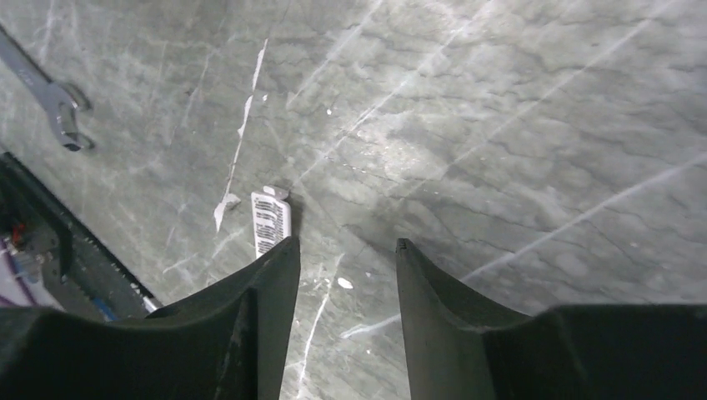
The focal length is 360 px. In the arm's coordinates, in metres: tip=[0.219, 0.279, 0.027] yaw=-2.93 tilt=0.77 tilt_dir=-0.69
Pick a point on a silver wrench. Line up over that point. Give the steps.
Silver wrench: at (60, 97)
Spot straight below the gripper: (366, 230)
Error right in the picture: about -0.239 m
Error up in the picture: about 0.057 m
Picture right, in the arm's axes = (cos(yaw), sin(yaw)) = (cos(-2.93), sin(-2.93)) = (-0.978, -0.210)
Picture up, in the arm's axes = (-sin(yaw), cos(yaw)) = (0.210, -0.978)
Move = error right * picture right + error up * picture up = -0.239 * (-0.978, -0.210) + 0.057 * (0.210, -0.978) = (0.246, -0.006) m
Goal = tip + move = (0.219, 0.279) + (0.246, -0.006) = (0.465, 0.273) m
Length of the move = sqrt(0.246^2 + (-0.006)^2) = 0.246 m
Lined up before the move (within 0.02 m)? 0.246 >= 0.02, so no
